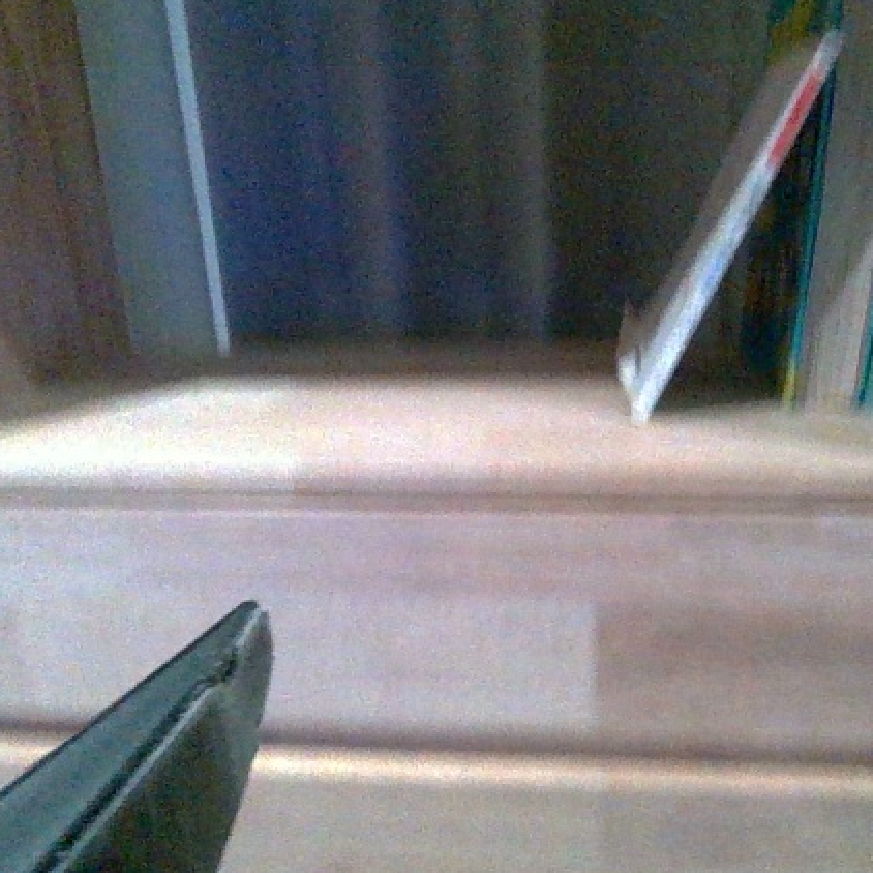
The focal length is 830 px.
the leaning book sideways correction ... 0.107m right
the leaning book observed depth ... 0.422m
